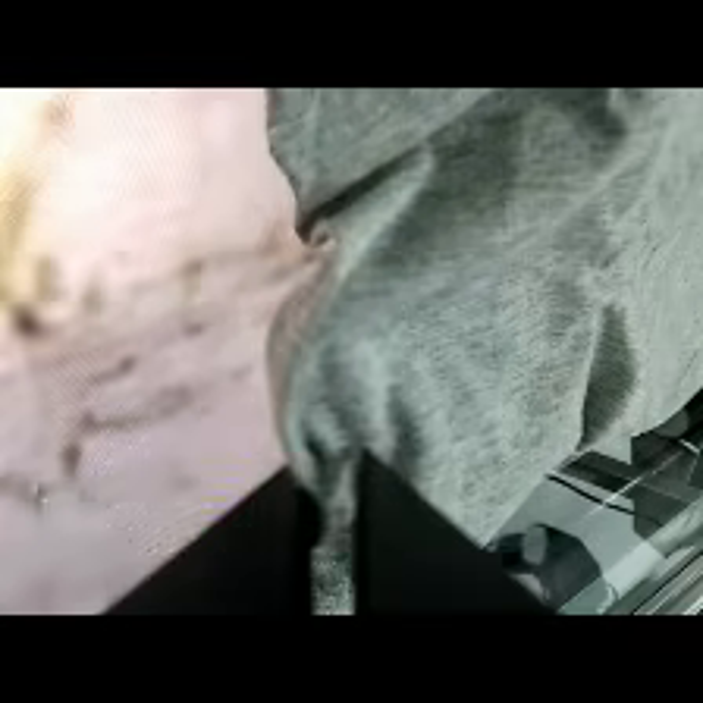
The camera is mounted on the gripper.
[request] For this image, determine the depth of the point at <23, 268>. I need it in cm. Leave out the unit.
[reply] 11.9
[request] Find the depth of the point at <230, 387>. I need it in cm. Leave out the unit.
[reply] 15.8
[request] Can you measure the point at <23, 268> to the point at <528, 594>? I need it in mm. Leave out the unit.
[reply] 92
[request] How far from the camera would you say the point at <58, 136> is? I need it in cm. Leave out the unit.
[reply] 11.1
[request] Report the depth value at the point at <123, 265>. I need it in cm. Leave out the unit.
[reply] 12.8
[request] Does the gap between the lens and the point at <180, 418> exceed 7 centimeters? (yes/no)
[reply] yes
